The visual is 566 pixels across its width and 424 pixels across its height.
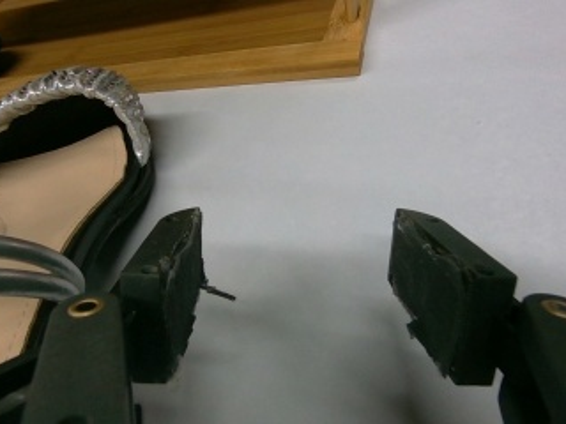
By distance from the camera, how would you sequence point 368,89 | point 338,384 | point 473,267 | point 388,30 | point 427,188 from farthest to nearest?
1. point 388,30
2. point 368,89
3. point 427,188
4. point 338,384
5. point 473,267

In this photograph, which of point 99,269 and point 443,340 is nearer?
point 443,340

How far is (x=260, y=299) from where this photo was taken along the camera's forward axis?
129 millimetres

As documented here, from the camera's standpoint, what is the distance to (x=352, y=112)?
0.580 feet

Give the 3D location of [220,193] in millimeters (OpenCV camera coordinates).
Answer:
(-27, -8, 164)

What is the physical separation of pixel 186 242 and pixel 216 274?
0.197ft

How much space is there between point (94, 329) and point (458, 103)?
16.1 cm

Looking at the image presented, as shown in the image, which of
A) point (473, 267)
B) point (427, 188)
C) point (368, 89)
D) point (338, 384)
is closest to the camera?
point (473, 267)

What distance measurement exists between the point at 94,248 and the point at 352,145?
108mm

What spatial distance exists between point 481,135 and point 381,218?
5.4 centimetres

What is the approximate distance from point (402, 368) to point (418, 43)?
160 mm

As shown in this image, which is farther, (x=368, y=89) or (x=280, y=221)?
(x=368, y=89)

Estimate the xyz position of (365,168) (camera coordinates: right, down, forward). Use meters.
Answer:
(0.032, -0.017, 0.154)

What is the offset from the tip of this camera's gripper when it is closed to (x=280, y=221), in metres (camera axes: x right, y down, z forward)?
(-0.004, -0.003, 0.035)

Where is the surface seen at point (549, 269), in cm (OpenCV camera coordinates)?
(7.7, 1.7, 11.5)

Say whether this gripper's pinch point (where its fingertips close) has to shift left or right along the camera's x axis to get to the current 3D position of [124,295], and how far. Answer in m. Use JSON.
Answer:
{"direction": "left", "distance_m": 0.031}

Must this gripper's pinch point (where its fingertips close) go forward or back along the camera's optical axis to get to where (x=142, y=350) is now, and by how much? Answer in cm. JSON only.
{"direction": "back", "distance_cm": 4.4}

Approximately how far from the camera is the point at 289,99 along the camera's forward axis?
0.193 meters

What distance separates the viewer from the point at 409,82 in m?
0.180

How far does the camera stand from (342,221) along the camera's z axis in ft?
0.463

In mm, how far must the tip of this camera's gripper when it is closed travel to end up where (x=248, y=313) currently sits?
34

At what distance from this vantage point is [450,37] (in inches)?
7.63

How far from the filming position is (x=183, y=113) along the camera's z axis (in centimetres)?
20.8

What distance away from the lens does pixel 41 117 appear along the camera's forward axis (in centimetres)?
19.5

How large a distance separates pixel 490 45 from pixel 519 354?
16.6 cm

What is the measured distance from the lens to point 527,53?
17.4 centimetres

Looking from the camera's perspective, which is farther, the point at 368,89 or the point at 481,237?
the point at 368,89
